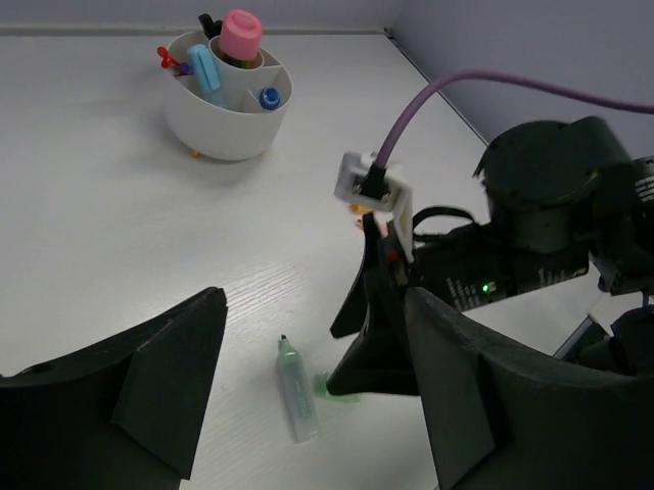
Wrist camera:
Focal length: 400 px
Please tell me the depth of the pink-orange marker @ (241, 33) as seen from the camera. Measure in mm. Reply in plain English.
Roughly 419 millimeters.
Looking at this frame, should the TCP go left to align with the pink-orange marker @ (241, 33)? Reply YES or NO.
YES
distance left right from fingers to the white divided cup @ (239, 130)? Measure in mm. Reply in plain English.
For the white divided cup @ (239, 130): 97 millimeters left.
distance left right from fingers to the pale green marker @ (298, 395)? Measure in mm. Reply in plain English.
24 millimeters left, approximately.
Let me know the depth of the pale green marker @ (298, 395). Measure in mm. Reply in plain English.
It's about 379 millimeters away.
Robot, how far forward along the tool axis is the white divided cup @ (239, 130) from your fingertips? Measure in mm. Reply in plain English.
Close to 314 millimeters.
